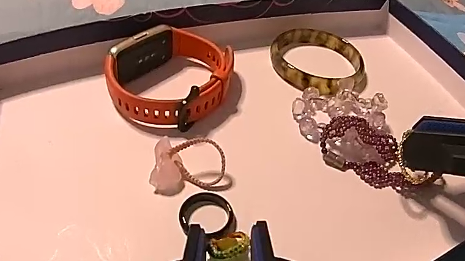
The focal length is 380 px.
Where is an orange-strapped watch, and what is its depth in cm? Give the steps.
Location: (135, 57)
Endpoints: (105, 60), (226, 93)
Span in pixels = sqrt((226 - 105)^2 + (93 - 60)^2) = 125 px
Physical span: about 6.6 cm
Distance from the camera = focal length * physical span / span in pixels = 380 * 6.6 / 125 = 20.1 cm
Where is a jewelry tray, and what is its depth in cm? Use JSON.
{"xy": [54, 219], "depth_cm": 14.7}
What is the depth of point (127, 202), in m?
0.157
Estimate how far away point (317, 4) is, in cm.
25.0
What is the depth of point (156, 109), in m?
0.178
